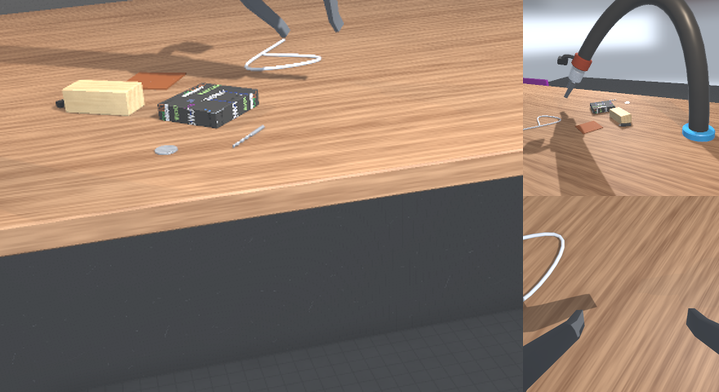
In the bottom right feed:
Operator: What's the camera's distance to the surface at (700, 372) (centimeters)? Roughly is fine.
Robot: 20
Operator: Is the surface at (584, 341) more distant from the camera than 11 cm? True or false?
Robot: true
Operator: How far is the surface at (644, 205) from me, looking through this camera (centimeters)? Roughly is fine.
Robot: 24
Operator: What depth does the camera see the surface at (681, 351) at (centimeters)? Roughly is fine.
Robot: 20
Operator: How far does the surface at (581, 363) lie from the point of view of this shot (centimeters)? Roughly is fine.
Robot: 18
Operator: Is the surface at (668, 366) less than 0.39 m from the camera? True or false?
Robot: true
